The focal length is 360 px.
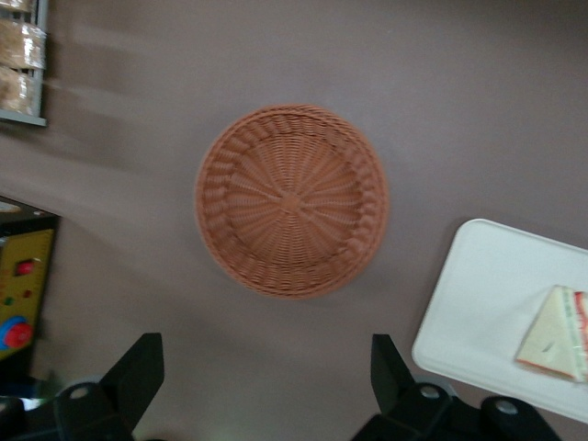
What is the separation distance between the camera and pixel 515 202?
1.801ft

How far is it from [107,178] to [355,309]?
0.479 meters

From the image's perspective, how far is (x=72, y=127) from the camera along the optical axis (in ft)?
1.995

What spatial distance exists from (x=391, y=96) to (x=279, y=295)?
0.352 m

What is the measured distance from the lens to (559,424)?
23.08 inches

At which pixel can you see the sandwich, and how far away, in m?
[555, 333], 0.567 m

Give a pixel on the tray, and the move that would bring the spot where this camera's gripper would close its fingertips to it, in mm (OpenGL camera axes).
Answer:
(486,303), offset (319, -74, -409)

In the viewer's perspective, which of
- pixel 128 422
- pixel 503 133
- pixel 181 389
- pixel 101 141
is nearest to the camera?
pixel 128 422

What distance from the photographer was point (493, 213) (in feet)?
1.819

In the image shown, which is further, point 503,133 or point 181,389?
point 181,389

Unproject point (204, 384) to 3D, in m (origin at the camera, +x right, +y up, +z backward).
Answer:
(-0.168, -0.290, -0.645)

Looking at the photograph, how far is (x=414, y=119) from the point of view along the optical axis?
0.549 metres

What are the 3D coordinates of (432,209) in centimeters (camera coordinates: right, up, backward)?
(21.5, 2.4, -56.3)

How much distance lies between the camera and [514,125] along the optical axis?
535 millimetres

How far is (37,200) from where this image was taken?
63.3cm

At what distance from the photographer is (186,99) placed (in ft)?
1.907

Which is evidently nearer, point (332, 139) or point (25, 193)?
point (332, 139)

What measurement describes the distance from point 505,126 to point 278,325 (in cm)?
48.1

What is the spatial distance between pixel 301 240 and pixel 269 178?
0.113 m
